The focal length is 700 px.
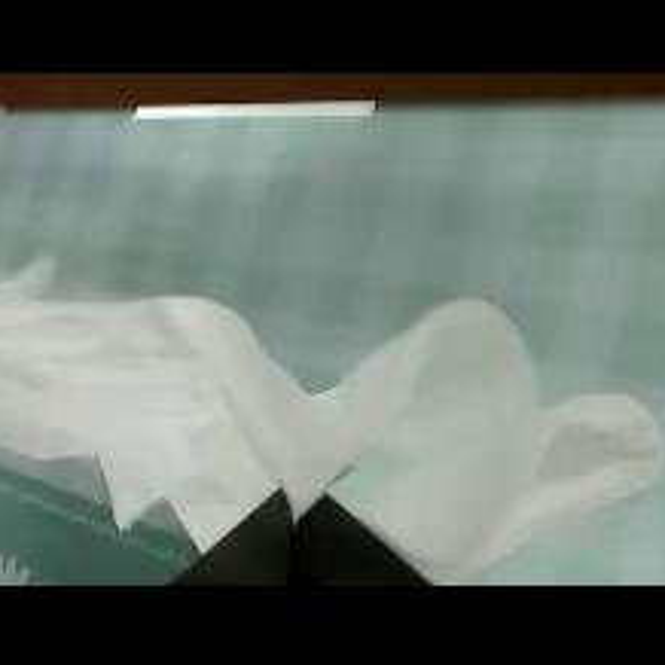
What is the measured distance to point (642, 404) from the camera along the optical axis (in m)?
0.475

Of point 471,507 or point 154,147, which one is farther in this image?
point 154,147

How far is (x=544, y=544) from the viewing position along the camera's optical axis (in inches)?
18.73

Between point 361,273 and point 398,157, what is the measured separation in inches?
3.94

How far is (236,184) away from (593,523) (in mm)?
416

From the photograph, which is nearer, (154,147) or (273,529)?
(273,529)

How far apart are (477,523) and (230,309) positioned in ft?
0.914

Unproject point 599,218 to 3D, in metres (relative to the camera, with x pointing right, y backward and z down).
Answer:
(0.188, -0.511, -0.080)

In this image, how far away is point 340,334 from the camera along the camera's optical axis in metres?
0.575

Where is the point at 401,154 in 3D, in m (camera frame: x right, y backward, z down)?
(0.056, -0.587, -0.146)

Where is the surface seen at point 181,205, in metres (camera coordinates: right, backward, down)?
(-0.147, -0.678, -0.123)

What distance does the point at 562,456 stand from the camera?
484mm

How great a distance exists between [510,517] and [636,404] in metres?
0.112

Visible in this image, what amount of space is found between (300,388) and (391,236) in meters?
0.145

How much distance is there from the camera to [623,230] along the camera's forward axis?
503mm

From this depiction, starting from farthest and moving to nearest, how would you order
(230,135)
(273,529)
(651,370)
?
(230,135) → (651,370) → (273,529)

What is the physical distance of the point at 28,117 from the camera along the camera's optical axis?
0.806 metres

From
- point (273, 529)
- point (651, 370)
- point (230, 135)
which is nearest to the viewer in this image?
point (273, 529)

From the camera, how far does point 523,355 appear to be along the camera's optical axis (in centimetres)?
51.4

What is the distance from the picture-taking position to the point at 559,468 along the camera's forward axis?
48.3 cm

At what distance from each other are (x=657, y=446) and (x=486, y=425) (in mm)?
108

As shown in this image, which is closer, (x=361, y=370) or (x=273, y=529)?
(x=273, y=529)

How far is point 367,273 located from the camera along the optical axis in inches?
22.74
